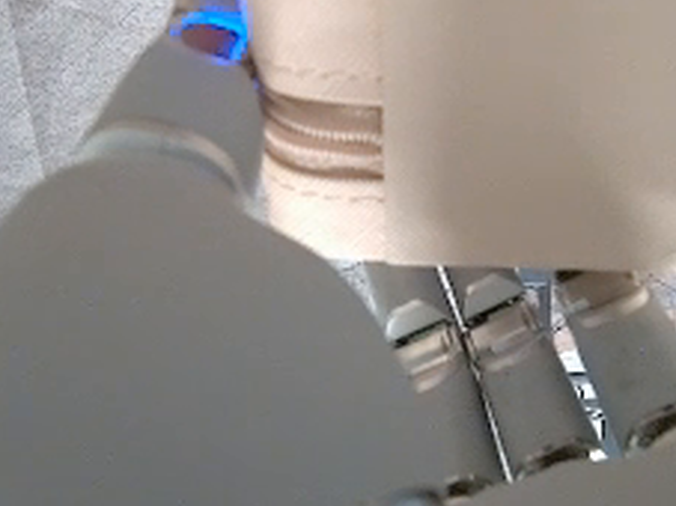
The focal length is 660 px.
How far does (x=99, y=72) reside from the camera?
63.6cm

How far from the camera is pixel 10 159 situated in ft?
2.147

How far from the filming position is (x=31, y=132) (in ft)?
2.130

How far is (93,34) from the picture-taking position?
630mm
